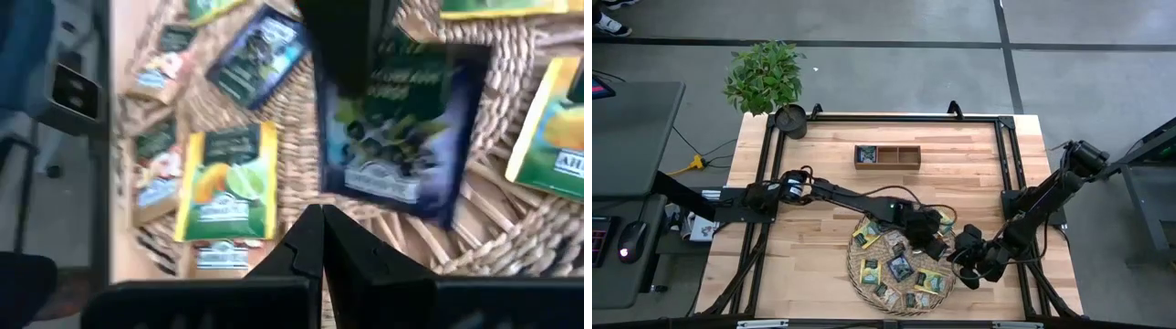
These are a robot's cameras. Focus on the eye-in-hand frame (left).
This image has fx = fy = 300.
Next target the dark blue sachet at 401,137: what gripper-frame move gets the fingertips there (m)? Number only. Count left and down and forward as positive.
-0.032, -0.024, 0.021
